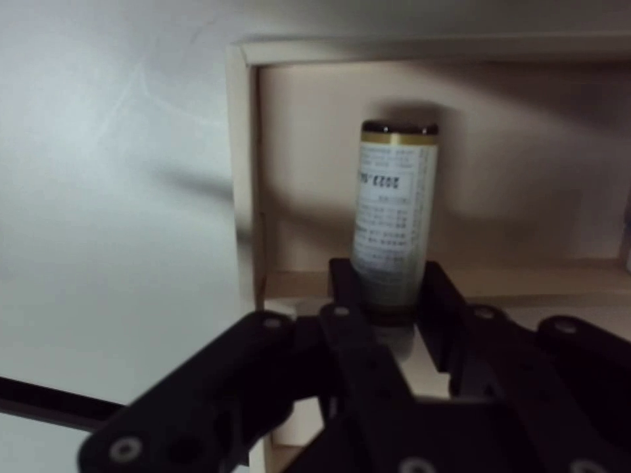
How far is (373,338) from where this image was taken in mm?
110

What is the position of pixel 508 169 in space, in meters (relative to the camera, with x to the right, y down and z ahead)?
(0.073, -0.025, 0.186)

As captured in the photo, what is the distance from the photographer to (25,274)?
7.66 inches

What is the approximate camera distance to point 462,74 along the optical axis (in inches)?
6.89

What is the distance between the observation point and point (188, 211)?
18.9cm

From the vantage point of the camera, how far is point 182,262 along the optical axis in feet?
0.641

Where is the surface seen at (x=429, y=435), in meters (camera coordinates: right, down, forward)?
(0.018, 0.032, 0.077)

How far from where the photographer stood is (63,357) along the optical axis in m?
0.208

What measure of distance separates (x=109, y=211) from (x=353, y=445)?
0.470 feet

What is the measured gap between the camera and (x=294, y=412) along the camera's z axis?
0.716ft

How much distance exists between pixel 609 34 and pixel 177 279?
183mm

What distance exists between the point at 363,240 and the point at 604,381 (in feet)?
0.238

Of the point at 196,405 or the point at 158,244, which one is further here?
the point at 158,244

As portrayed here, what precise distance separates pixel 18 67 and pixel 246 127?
8.5cm

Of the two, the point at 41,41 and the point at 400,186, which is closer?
the point at 400,186

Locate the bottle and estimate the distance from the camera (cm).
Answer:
(393,203), 14.5 cm

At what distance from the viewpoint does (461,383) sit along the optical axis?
130mm

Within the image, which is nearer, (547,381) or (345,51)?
(547,381)
